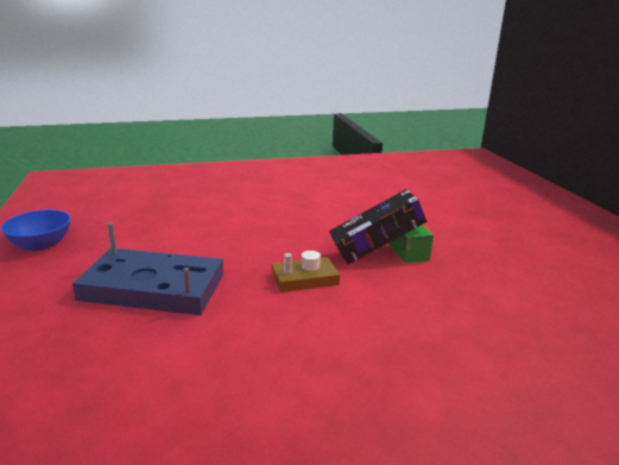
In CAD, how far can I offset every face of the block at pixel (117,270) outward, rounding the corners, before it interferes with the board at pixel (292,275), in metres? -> 0.073 metres.
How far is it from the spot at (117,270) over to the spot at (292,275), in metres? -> 0.252 metres.
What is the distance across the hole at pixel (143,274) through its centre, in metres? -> 0.036 metres.
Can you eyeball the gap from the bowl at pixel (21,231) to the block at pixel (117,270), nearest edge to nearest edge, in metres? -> 0.102 metres.
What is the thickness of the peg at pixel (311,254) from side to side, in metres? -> 0.027 metres.
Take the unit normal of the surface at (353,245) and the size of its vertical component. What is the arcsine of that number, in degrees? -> 0°.
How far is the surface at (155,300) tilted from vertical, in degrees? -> 0°.
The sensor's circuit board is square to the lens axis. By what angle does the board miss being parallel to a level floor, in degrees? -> 64°.
